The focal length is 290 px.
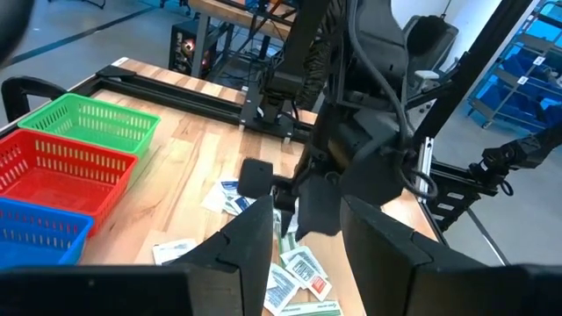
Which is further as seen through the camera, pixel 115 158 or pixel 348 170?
pixel 115 158

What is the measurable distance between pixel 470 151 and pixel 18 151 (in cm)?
376.2

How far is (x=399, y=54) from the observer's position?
0.27 meters

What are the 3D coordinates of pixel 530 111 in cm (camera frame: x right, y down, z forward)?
(338.7, -66.6, 384.0)

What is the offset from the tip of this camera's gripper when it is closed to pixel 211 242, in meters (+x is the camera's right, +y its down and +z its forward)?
(-0.027, 0.001, -0.041)

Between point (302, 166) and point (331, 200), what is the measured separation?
66 mm

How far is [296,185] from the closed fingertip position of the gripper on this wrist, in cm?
23.1

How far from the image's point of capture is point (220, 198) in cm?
45.6

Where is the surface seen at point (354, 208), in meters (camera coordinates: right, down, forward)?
(0.023, 0.016, 0.093)

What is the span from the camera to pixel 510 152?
0.68 m

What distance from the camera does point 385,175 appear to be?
0.24 m

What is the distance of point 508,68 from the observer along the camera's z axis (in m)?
3.77

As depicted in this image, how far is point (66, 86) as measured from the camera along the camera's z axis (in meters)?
1.98

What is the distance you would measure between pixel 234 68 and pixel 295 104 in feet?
7.50

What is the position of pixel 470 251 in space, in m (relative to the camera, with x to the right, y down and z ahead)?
(1.281, 0.621, 1.924)

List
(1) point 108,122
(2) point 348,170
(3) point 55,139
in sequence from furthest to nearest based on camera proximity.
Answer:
(1) point 108,122 > (3) point 55,139 > (2) point 348,170

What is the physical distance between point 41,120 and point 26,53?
2.49 m

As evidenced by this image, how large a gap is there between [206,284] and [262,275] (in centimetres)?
4.6

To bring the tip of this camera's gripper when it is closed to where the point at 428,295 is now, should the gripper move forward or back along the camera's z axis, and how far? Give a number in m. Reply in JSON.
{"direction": "back", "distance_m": 0.056}

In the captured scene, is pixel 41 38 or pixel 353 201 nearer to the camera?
pixel 353 201

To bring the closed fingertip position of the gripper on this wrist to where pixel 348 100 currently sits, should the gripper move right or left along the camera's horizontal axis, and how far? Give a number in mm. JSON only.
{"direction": "right", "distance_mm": 51}

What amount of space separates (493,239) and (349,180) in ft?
7.98

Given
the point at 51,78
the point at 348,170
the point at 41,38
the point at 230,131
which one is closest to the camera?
the point at 348,170

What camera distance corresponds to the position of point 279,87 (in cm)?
58.8

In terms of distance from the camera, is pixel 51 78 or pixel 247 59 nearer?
pixel 51 78

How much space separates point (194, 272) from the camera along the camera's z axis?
0.115 feet

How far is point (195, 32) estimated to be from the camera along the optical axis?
2222 mm
